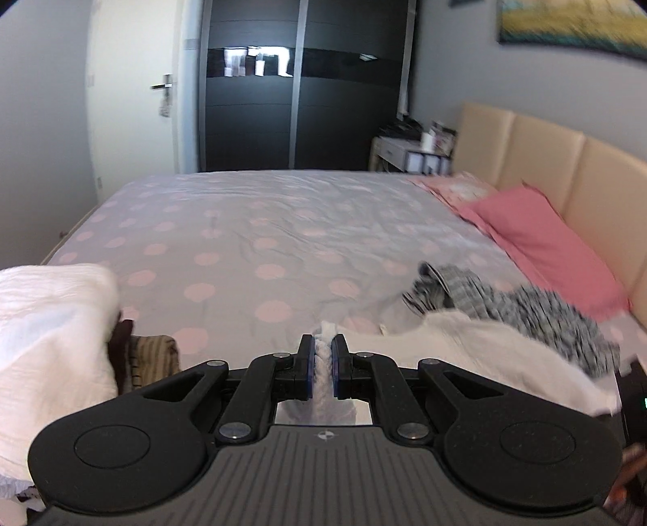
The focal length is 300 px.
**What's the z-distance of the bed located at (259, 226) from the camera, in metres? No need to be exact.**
around 0.95 metres

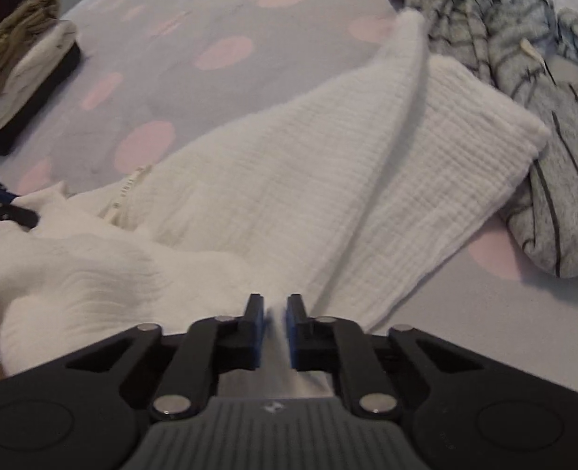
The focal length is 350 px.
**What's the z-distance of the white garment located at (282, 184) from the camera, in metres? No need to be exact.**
around 0.22 metres

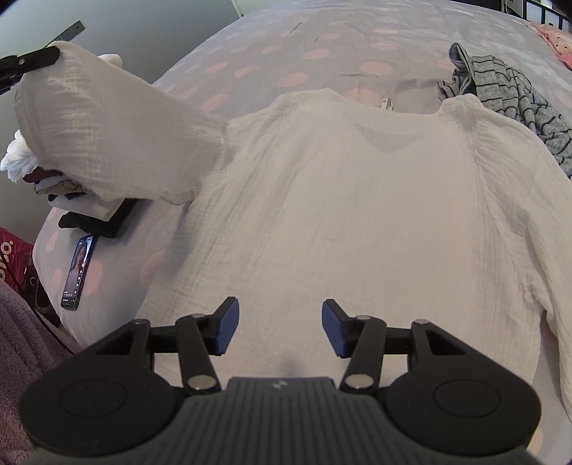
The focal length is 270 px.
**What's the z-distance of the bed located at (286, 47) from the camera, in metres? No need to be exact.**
around 0.63 metres

